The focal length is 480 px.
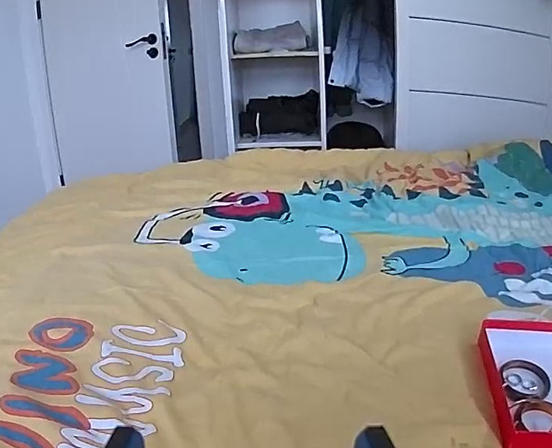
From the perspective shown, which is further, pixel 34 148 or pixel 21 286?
pixel 34 148

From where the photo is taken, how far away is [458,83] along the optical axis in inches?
69.93

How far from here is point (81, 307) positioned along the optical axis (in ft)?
2.365

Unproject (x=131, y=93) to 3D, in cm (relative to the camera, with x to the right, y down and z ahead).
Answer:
(-66.7, -63.5, 213.9)

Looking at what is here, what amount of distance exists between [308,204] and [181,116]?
1.303 meters

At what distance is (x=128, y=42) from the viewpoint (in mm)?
2049

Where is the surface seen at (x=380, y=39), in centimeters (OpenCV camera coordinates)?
(41.3, -74.6, 177.8)

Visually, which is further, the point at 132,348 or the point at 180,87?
the point at 180,87

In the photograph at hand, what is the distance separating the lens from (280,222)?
40.56 inches

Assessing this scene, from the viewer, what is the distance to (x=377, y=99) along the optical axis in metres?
1.845

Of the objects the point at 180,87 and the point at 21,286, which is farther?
the point at 180,87

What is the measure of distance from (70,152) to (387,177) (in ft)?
6.082

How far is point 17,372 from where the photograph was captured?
560 mm

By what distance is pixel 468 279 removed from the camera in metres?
0.763

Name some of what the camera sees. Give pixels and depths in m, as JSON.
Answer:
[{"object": "cover", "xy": [70, 401], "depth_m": 0.505}]

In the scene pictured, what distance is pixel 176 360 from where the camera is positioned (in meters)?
0.595

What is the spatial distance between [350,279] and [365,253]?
0.341 feet

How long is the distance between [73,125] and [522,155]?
6.953ft
